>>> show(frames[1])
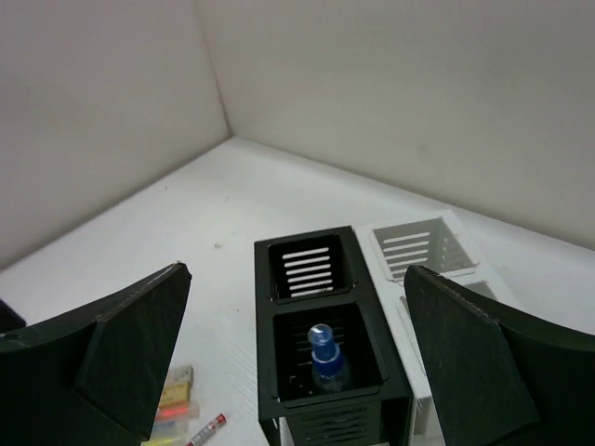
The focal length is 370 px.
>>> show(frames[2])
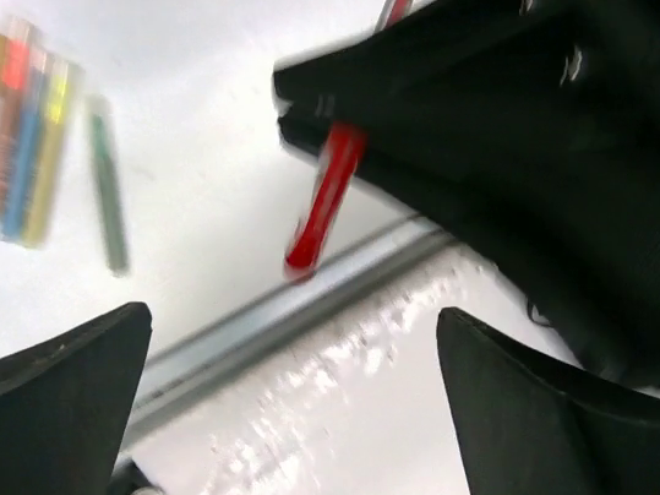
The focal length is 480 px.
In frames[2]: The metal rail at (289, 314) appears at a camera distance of 39 centimeters.
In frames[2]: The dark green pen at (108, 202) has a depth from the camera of 31 centimeters.
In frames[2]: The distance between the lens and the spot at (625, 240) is 9 centimeters.
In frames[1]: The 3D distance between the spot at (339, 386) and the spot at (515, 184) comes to 40 centimeters.
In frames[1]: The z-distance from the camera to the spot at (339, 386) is 28 centimeters.
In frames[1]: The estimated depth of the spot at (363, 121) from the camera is 62 centimeters.
